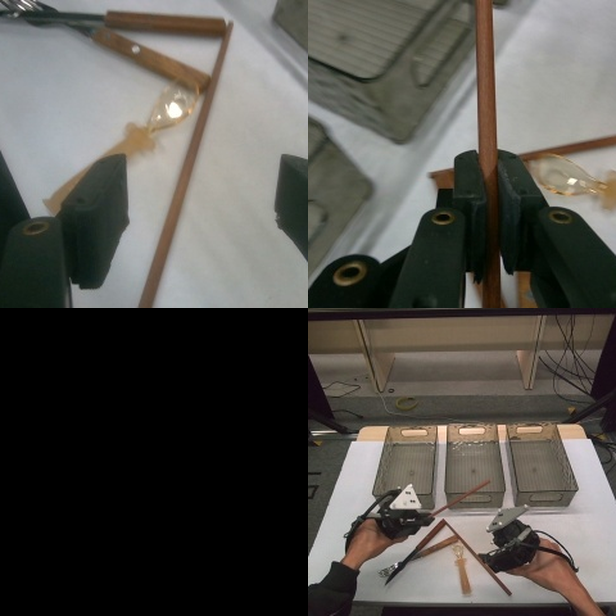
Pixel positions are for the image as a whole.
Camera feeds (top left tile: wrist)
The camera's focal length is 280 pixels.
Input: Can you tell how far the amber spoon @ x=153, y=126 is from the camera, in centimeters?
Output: 20.1 centimeters.
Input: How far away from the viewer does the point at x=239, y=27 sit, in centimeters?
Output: That's 22.9 centimeters.
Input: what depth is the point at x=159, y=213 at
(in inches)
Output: The point at x=159, y=213 sits about 7.3 inches away.
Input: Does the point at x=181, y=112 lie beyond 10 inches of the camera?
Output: Nope
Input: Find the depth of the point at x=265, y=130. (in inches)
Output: Its depth is about 7.8 inches.
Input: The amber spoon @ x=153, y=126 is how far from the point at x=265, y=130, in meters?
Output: I get 0.081 meters.
